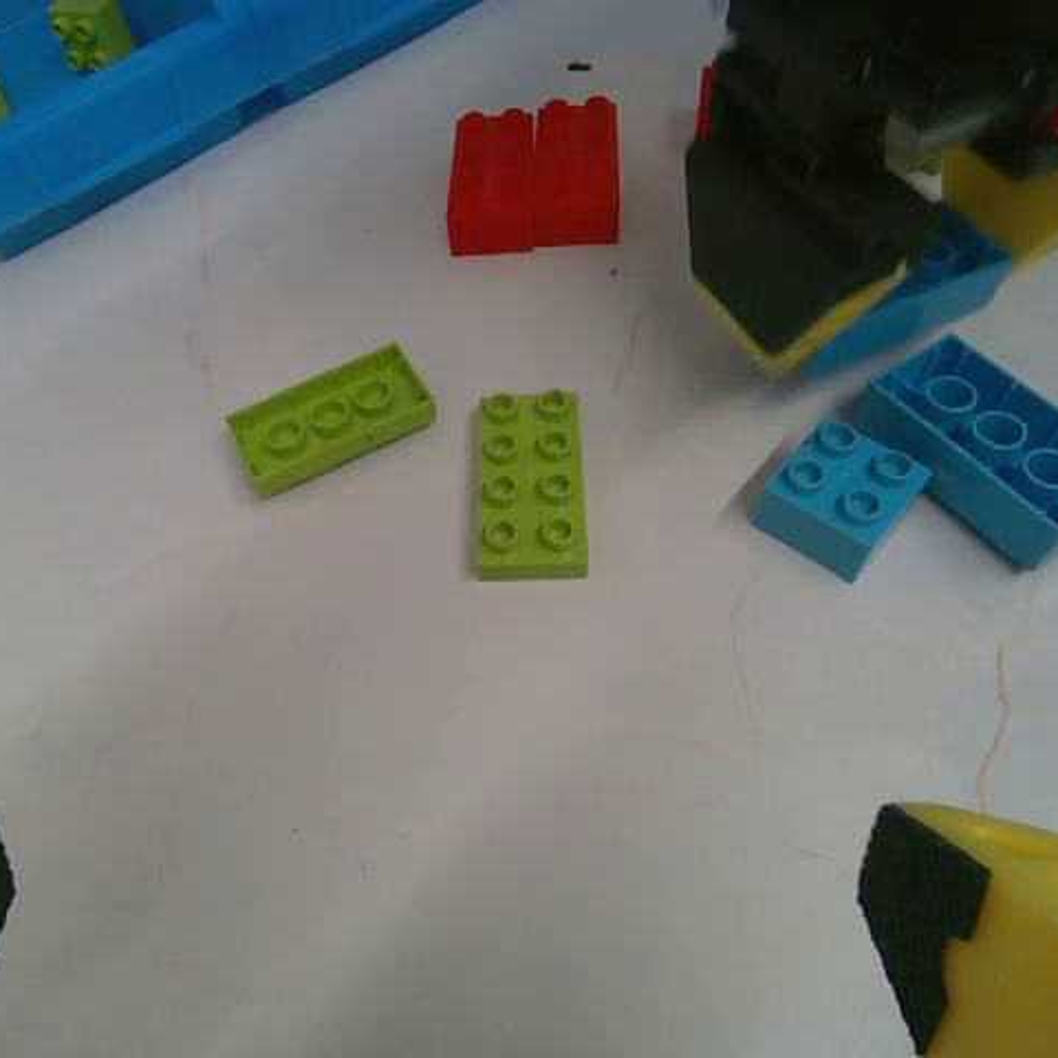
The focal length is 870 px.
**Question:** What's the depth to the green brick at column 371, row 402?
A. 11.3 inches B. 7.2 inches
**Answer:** A

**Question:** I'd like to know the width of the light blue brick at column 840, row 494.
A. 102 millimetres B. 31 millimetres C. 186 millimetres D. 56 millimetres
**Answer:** B

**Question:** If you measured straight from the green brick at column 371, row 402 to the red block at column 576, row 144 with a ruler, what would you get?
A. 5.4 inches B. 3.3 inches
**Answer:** A

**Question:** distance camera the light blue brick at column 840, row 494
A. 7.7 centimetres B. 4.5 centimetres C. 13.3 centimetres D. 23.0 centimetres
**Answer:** D

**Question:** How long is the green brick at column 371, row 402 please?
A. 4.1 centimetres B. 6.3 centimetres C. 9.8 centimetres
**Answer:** B

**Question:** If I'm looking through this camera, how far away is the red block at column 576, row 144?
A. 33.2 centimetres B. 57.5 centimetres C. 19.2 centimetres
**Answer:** A

